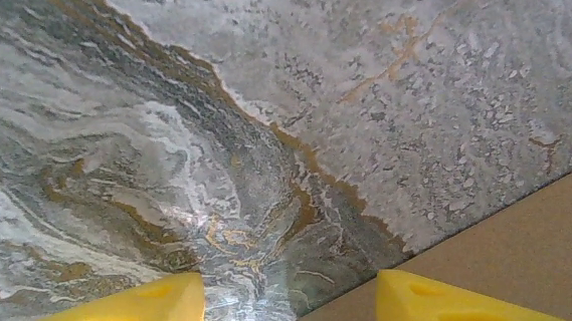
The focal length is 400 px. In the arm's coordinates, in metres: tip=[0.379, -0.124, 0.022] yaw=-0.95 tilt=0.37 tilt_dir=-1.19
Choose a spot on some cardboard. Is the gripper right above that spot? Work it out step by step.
Cardboard: at (530, 257)
Spot straight below the gripper: (276, 271)
Error right in the image ≈ 0.066 m
Error up in the image ≈ -0.003 m
Image right, in the arm's axes = (cos(yaw), sin(yaw)) = (cos(-0.95), sin(-0.95)) = (0.582, -0.813)
Image up, in the arm's axes = (-sin(yaw), cos(yaw)) = (0.813, 0.582)
Move = error right × image right + error up × image up = 0.066 × (0.582, -0.813) + (-0.003) × (0.813, 0.582) = (0.036, -0.055) m
New position = tip + move = (0.379, -0.124) + (0.036, -0.055) = (0.415, -0.179) m
Length of the move = √(0.036² + (-0.055)²) = 0.066 m
Lined up (within 0.02 m)? 0.066 ≥ 0.02, so no
